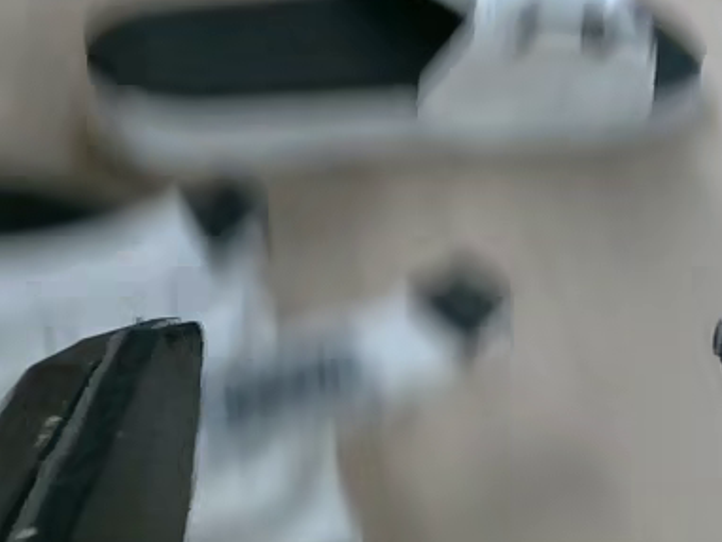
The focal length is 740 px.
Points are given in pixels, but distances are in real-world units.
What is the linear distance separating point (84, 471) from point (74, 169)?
212mm

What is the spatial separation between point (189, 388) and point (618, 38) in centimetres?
22.2

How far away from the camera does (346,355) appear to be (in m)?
0.16

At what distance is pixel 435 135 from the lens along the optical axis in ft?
0.91

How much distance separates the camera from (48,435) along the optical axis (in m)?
0.07

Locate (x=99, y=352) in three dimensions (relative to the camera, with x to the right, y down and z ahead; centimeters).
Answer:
(-2.7, 0.9, 7.8)

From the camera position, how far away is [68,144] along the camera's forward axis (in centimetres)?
26.0

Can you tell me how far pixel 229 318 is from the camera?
0.538 feet

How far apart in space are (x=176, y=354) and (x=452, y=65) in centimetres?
19.1

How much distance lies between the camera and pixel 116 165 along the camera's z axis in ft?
0.85

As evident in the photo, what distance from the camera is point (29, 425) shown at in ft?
0.22

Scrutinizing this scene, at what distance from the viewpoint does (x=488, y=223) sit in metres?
0.27

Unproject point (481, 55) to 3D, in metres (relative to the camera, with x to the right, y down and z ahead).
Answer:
(0.041, -0.074, 0.251)

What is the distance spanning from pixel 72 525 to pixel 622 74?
10.49 inches

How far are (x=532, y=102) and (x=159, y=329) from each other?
223 mm

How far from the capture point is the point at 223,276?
0.17 m

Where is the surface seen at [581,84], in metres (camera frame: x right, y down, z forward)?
(0.083, -0.070, 0.274)
